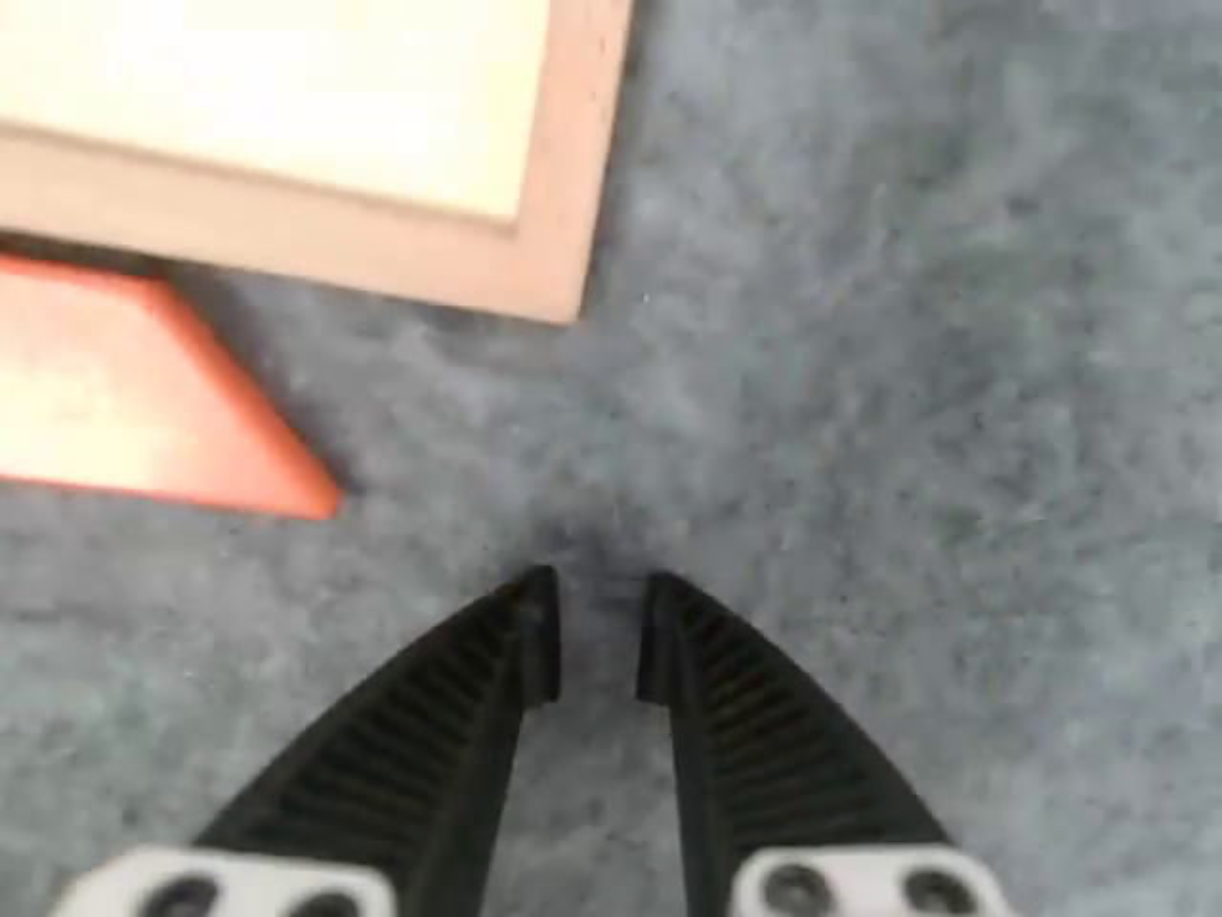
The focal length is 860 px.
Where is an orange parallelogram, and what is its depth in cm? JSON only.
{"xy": [125, 396], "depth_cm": 10.2}
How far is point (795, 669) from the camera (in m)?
0.102
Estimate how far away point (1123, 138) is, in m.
0.123
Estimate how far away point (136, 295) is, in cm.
10.0
